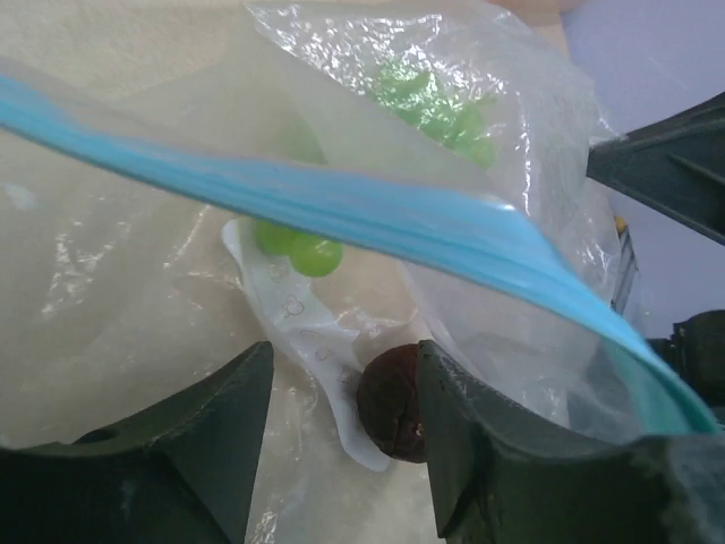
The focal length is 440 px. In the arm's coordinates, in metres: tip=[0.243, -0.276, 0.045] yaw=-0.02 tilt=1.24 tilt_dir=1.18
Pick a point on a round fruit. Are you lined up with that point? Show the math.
Round fruit: pixel (389, 413)
Where the gripper would land if lowered straight down: (287, 354)
Offset right in the picture ≈ 0.034 m
Offset up in the picture ≈ -0.022 m
Picture right, in the arm's axes = (cos(yaw), sin(yaw)) = (cos(-0.02), sin(-0.02)) = (1.000, -0.020)
Picture up, in the arm's axes = (-sin(yaw), cos(yaw)) = (0.020, 1.000)
Move = offset right × picture right + offset up × picture up = 0.034 × (1.000, -0.020) + (-0.022) × (0.020, 1.000) = (0.034, -0.023) m
New position = tip + move = (0.243, -0.276) + (0.034, -0.023) = (0.277, -0.299) m
Distance to move = √(0.034² + (-0.023)²) = 0.041 m
Lined up (within 0.02 m)? 0.041 ≥ 0.02, so no
